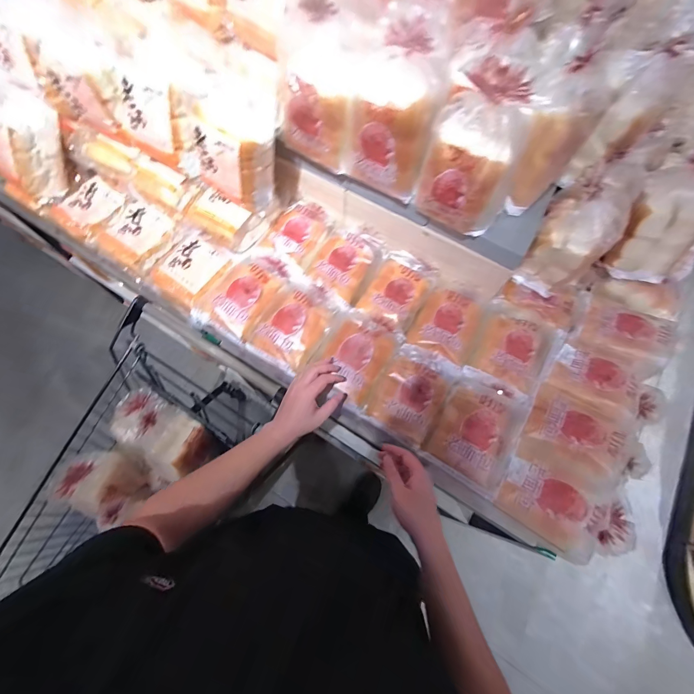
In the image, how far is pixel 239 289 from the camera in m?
0.691

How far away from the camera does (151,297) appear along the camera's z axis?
0.793m

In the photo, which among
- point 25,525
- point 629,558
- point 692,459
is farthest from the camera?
point 692,459

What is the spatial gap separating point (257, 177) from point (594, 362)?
0.782m

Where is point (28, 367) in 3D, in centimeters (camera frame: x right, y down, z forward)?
(-146.3, 9.3, 149.0)

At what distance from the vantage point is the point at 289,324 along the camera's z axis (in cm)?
67.7

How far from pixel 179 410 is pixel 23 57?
0.823 m

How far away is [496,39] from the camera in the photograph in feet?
1.618

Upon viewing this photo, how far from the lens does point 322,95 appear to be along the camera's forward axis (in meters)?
0.534

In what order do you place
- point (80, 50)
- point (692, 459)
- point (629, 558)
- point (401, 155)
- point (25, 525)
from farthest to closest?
point (692, 459) → point (629, 558) → point (25, 525) → point (80, 50) → point (401, 155)

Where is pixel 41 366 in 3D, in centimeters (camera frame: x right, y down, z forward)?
(-140.8, 8.9, 149.5)

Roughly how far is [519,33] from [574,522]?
77.4cm

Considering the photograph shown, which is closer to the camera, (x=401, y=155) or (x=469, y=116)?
(x=469, y=116)

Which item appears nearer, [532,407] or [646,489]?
[532,407]

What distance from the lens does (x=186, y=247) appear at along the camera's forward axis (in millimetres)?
754

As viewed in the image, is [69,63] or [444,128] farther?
[69,63]

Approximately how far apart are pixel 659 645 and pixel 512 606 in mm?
531

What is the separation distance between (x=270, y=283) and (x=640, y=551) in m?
1.752

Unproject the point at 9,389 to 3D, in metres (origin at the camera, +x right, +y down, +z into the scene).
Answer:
(-1.544, 0.196, 1.483)

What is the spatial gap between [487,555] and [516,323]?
1110mm

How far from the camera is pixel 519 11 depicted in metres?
0.464

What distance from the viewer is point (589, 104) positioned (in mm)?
494

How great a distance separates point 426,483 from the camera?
477 mm
